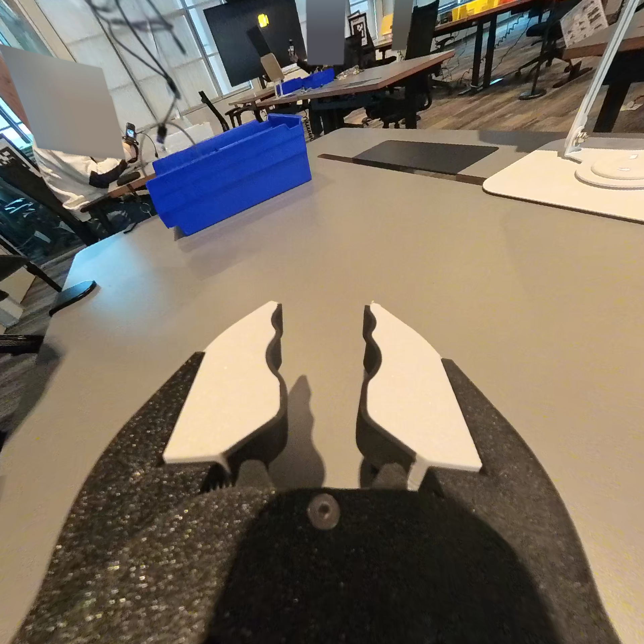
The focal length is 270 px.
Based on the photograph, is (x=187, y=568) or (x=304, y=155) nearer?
(x=187, y=568)

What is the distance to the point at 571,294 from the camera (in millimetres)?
199

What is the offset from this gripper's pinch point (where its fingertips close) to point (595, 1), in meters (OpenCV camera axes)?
(2.479, -2.896, 2.305)

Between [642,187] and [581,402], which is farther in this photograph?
[642,187]

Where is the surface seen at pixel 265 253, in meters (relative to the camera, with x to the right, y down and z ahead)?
(-0.077, -0.094, 0.372)

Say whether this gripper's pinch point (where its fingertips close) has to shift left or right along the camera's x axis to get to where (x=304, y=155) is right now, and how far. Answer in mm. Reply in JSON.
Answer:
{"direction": "left", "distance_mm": 32}

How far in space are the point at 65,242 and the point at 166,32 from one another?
14.173ft

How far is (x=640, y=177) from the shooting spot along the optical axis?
25.4 centimetres

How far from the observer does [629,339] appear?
16.7 centimetres

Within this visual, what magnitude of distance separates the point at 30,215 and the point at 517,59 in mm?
7229

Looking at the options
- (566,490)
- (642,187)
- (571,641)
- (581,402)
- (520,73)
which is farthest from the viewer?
(520,73)

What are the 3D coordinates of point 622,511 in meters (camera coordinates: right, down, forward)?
(0.131, 0.083, 0.118)

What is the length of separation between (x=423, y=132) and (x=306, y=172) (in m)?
0.26

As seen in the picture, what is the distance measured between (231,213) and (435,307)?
433 millimetres

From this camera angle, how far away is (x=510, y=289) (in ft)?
0.71

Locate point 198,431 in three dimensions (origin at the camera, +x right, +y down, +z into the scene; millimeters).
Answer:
(-30, 27, 66)

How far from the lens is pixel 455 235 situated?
287mm

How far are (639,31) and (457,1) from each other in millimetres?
6278

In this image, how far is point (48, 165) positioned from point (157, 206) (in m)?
1.86

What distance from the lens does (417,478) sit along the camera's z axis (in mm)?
64

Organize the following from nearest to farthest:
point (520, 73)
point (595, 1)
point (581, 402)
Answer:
point (581, 402)
point (595, 1)
point (520, 73)

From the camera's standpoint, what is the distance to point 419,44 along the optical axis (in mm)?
2306

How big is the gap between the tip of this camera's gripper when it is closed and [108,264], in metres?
0.56

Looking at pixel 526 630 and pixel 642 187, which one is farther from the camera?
pixel 642 187

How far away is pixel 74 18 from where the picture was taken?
4249 millimetres

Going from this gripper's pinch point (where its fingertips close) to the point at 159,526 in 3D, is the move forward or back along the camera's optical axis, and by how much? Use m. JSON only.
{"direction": "back", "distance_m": 0.097}

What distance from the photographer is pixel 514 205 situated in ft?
0.97
